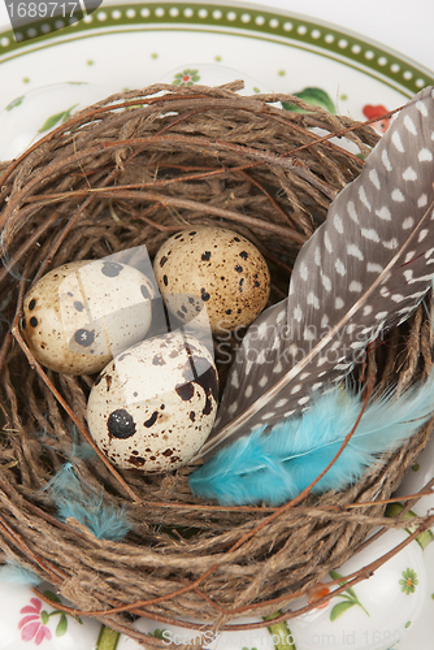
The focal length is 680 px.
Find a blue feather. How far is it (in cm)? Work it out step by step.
Pixel: (87, 506)
Edge pixels: (51, 479), (124, 536)
Span in pixels = √((124 − 51)² + (536 − 479)²) = 93 px
True span ≈ 2.0 cm
Distance = focal length × true span / span in pixels = 680 × 2.0 / 93 = 14.6 cm
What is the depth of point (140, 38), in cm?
17.5
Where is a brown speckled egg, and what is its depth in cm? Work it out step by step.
Pixel: (155, 403)
Edge pixels: (112, 462), (199, 342)
Span in pixels = √((199 − 112)² + (462 − 342)²) = 148 px
True span ≈ 3.1 cm
Distance = focal length × true span / span in pixels = 680 × 3.1 / 148 = 14.2 cm
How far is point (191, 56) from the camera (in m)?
0.175
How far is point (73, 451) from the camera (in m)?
0.154
